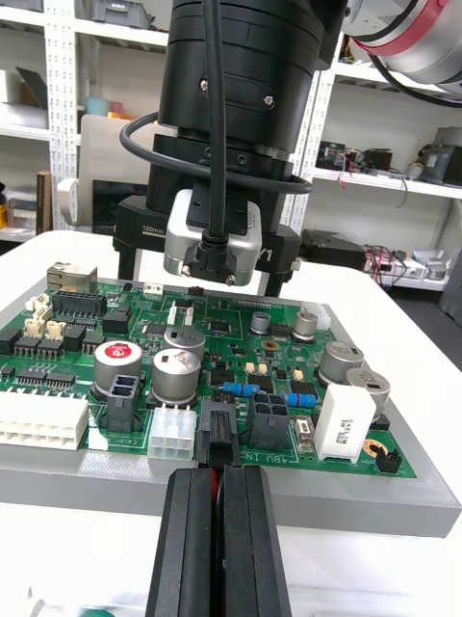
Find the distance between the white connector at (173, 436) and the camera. 4.4 inches.
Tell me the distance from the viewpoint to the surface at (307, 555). 4.7 inches.
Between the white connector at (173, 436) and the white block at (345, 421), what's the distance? 2.0 inches.
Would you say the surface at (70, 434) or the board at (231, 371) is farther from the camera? The board at (231, 371).
